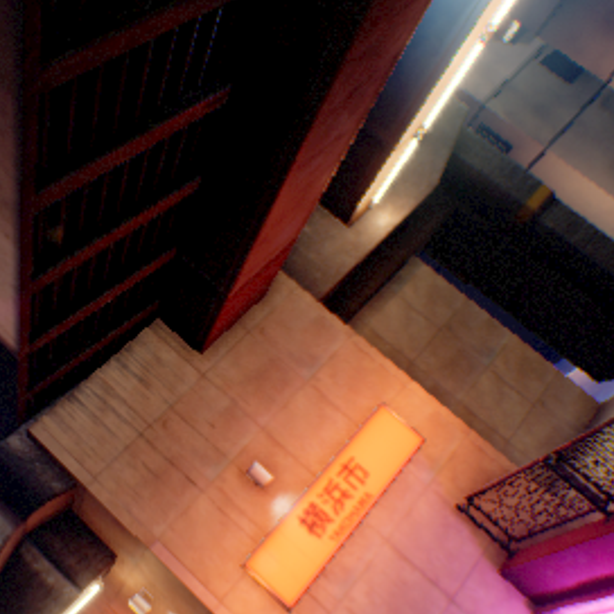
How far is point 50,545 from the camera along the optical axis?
42.1 ft

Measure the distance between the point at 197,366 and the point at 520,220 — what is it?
10.9 meters

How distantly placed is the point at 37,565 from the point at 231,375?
17.1 ft

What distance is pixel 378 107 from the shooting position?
611 inches

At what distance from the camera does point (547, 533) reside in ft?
48.6

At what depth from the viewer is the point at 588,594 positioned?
12.8 m

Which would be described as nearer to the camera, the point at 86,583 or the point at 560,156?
the point at 86,583

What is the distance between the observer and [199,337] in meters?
13.8

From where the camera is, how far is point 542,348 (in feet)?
118

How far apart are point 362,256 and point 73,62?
11295mm

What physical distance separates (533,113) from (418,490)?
22957 millimetres

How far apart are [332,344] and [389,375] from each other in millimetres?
1307

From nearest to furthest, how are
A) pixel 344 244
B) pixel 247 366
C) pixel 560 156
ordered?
pixel 247 366 < pixel 344 244 < pixel 560 156

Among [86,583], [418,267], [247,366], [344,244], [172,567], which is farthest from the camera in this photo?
[418,267]

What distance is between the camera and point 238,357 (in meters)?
14.4

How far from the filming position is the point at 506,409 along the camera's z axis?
19.9 metres

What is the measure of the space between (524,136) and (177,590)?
2539cm

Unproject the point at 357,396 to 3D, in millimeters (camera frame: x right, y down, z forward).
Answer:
(890, 1846, 14948)

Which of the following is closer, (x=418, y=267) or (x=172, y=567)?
(x=172, y=567)

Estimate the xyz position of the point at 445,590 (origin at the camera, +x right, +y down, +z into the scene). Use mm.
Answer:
(2374, 5137, 13406)

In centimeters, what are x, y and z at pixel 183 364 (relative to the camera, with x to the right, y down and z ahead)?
(-245, 115, 1391)

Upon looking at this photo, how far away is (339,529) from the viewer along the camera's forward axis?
1317 centimetres

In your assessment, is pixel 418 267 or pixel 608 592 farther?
pixel 418 267
